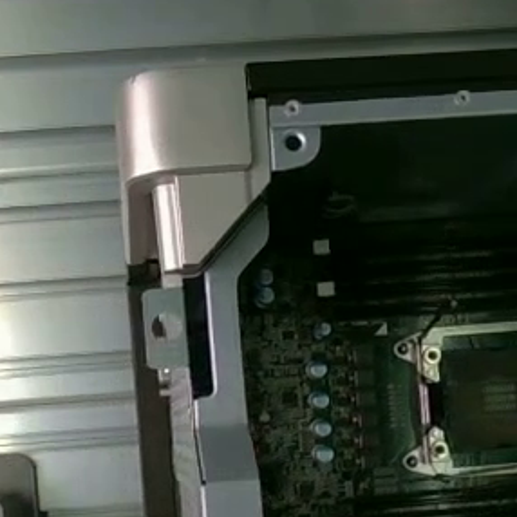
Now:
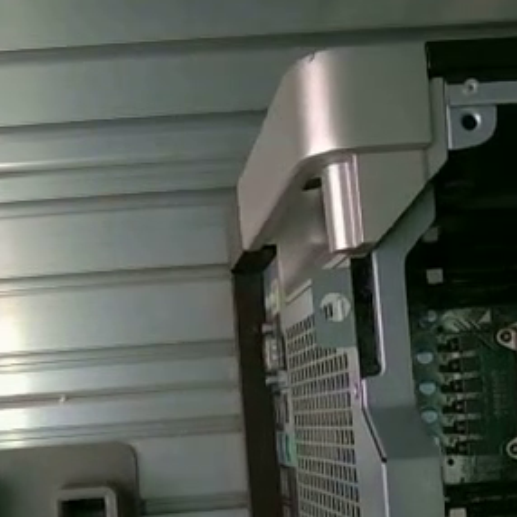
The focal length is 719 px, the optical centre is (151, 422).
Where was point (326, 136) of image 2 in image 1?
[149, 157]
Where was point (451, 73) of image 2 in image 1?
[272, 94]
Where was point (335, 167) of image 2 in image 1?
[162, 188]
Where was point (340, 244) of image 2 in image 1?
[169, 265]
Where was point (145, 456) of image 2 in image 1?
[46, 468]
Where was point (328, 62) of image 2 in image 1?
[150, 84]
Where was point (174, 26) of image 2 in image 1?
[75, 38]
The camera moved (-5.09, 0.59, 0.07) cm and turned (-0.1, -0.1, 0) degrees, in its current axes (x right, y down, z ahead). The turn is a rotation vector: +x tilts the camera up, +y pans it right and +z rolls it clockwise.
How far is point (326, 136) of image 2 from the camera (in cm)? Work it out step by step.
Same point in image 1: (149, 157)
Lens distortion: small
With the camera's turn undone = (149, 157) rotated by (0.1, 0.1, 0) degrees = (150, 156)
Parallax in x = 150 - 326 = -176 px
Pixels from centre = 150 - 151 = -1 px
Depth = (focal length · move right - pixels from centre · move ahead) / parallax = (719 · (-5.09) - (-1) · 0.07) / (-176) = (-3659.71 - (-0.07)) / (-176) = -3659.64 / (-176) = 20.8 cm
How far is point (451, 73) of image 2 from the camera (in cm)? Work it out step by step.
Same point in image 1: (272, 94)
Lens distortion: small
With the camera's turn undone = (272, 94) rotated by (0.1, 0.1, 0) degrees = (273, 92)
Parallax in x = 273 - 451 = -178 px
Pixels from centre = 273 - 151 = 122 px
Depth = (focal length · move right - pixels from centre · move ahead) / parallax = (719 · (-5.09) - 122 · 0.07) / (-178) = (-3659.71 - 8.54) / (-178) = -3668.25 / (-178) = 20.6 cm
